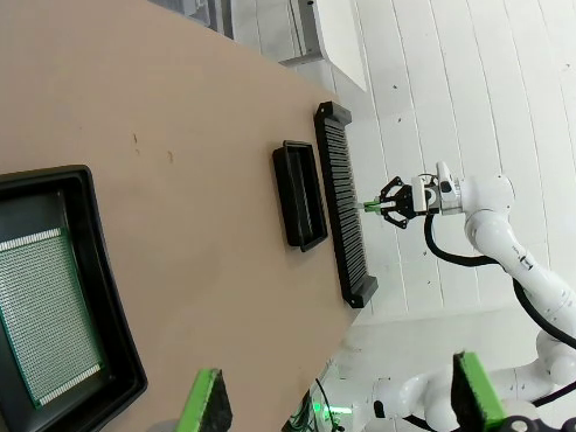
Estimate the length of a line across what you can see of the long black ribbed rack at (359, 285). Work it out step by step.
Physical size ~ 47.3 cm
Edges: (329, 101), (362, 306)
Size in the image = sqrt((362 - 329)**2 + (306 - 101)**2) = 208 px
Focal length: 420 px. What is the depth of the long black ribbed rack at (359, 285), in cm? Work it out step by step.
Depth = focal length * physical size / size in the image = 420 * 47.3 / 208 = 95.5 cm
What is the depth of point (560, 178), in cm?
188.0
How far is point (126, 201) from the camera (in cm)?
35.3
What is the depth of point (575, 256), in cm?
192.0
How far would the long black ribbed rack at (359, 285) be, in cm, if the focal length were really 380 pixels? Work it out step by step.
Depth = focal length * physical size / size in the image = 380 * 47.3 / 208 = 86.4 cm
